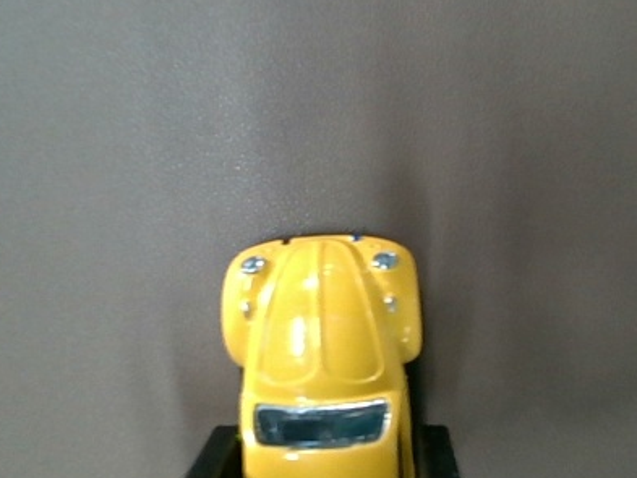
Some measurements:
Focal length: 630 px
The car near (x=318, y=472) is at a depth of 13.5 centimeters.
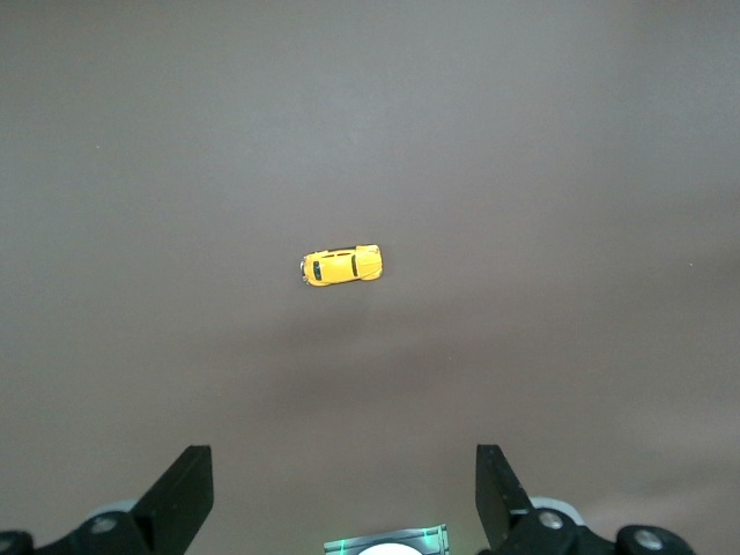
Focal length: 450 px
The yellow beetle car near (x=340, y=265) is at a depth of 59.5 centimeters.
